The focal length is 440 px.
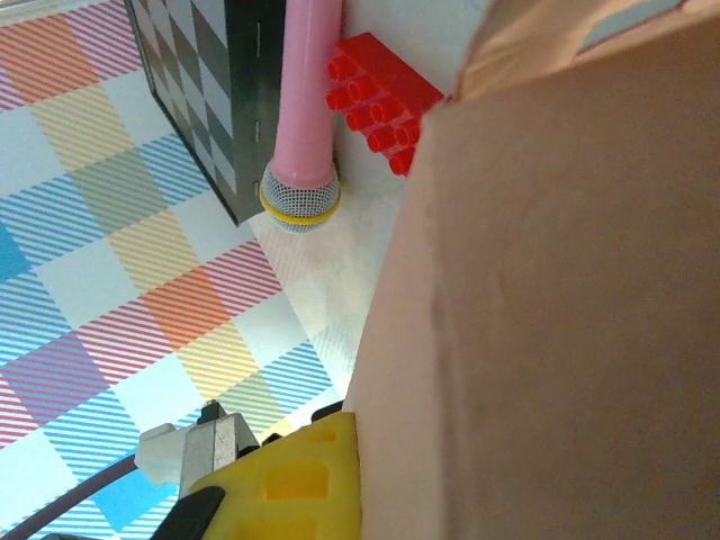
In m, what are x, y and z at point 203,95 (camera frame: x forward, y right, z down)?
(0.314, -0.108, -0.126)

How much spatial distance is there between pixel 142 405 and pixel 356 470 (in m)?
0.61

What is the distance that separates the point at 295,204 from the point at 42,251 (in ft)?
1.44

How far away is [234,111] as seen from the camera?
0.28 m

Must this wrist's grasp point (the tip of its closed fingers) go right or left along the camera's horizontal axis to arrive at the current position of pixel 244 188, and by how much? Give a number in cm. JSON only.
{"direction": "left", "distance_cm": 9.5}

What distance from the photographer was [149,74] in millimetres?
434

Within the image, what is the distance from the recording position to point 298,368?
2.217 ft

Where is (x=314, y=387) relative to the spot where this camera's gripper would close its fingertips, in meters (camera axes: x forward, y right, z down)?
(0.595, -0.064, 0.145)

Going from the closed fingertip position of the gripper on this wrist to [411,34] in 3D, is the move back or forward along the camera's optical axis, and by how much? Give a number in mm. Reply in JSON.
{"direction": "forward", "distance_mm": 84}

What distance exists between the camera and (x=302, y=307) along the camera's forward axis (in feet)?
1.85

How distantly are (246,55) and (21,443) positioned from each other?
1.819 ft

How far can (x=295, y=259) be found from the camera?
18.84 inches

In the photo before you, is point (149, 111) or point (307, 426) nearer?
point (307, 426)

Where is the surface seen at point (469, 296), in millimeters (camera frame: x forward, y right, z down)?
(61, 16, 3)

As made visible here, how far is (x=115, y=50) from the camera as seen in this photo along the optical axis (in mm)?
561

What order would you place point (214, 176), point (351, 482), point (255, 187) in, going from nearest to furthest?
1. point (351, 482)
2. point (255, 187)
3. point (214, 176)

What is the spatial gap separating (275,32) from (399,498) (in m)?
0.25

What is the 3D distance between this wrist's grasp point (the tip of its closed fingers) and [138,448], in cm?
15.3

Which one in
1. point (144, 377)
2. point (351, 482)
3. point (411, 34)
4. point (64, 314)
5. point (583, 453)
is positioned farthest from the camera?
point (144, 377)

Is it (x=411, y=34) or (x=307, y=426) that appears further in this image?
(x=411, y=34)

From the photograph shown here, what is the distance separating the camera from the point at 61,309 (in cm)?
54.4

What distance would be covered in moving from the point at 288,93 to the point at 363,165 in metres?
0.06

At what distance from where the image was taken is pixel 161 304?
0.59 metres

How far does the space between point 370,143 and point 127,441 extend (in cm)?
56.6

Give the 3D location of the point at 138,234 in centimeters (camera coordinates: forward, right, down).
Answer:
(57.9, -28.4, -4.9)

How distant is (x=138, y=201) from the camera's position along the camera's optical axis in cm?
57.8

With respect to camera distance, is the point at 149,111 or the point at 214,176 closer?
the point at 214,176
